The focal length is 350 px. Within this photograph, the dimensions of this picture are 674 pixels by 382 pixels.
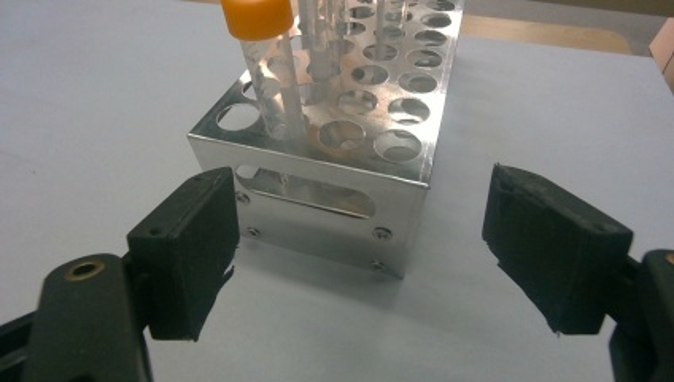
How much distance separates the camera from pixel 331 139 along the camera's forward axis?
0.459 feet

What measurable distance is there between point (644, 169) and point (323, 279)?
0.223 m

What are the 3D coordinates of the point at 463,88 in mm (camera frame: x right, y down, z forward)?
(107, -86, 291)

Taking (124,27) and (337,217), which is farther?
(124,27)

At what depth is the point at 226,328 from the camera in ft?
0.535

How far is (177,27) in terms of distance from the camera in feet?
1.244

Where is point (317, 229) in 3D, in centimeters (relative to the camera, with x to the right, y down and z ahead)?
(-0.9, 1.9, 16.7)

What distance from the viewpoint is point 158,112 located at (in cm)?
27.9

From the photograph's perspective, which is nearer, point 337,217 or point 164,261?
point 164,261

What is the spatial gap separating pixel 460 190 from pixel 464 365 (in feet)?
0.341

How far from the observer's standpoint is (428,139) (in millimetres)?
138

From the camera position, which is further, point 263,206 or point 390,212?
point 263,206

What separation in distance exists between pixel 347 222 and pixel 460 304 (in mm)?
71

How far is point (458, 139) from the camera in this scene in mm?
249

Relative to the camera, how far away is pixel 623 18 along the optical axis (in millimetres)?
1748

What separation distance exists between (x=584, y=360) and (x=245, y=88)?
19.7cm

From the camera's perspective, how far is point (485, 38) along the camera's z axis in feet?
1.148
